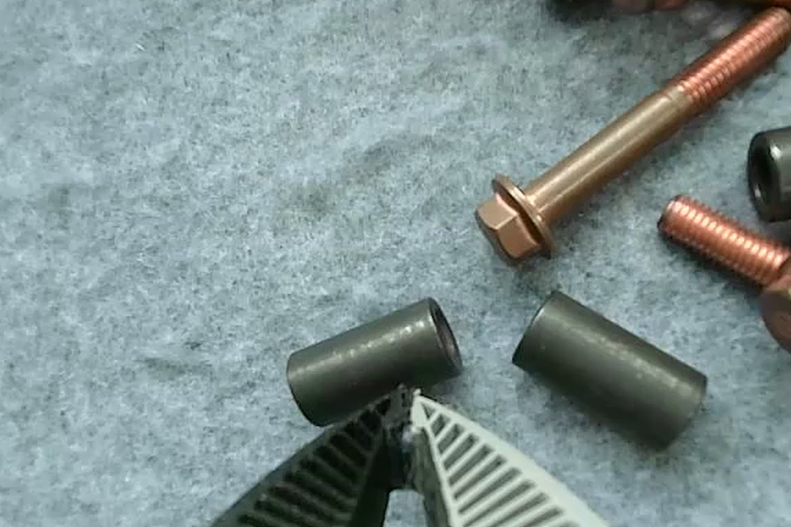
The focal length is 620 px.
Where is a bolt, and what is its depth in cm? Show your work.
Pixel: (637, 131)
Edge pixels: (491, 240), (758, 14)
Span in pixels = sqrt((758 - 491)**2 + (240 - 14)**2) = 350 px
Actual span ~ 7.3 cm
Depth = focal length * actual span / span in pixels = 620 * 7.3 / 350 = 12.9 cm
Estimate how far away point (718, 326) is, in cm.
13.0
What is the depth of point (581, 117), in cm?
13.9
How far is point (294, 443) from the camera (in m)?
0.147
